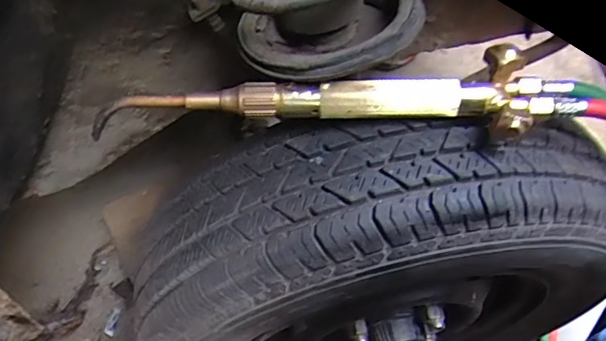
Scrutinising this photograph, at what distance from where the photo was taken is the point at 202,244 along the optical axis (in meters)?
0.397

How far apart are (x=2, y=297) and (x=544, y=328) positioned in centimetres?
62.0

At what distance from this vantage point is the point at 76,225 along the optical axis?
1.141 metres

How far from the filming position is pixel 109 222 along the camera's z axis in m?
1.082

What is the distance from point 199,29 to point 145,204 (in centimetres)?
62.0

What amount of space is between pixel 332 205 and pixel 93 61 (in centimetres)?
35.7

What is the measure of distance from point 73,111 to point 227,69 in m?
0.193

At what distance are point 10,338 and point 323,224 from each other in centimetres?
35.5

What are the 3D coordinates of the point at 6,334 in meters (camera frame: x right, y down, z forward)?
(-0.282, 0.156, 0.485)

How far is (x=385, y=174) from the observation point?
36.6 cm

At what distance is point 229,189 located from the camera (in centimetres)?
40.3

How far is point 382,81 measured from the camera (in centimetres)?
37.6

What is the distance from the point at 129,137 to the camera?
0.649 m

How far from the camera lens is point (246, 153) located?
16.28 inches

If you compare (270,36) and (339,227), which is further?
(270,36)

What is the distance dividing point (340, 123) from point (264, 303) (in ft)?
0.482

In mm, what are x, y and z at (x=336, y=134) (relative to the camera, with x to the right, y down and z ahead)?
(25, -28, 389)

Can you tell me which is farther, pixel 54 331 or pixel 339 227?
pixel 54 331

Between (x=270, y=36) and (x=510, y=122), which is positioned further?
(x=270, y=36)

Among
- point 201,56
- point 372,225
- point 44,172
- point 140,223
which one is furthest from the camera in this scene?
point 140,223

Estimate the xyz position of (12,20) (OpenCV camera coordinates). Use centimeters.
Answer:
(-21.9, -11.3, 38.3)

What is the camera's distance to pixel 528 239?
1.245ft

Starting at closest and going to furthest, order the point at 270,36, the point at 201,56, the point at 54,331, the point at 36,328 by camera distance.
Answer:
the point at 270,36, the point at 36,328, the point at 201,56, the point at 54,331
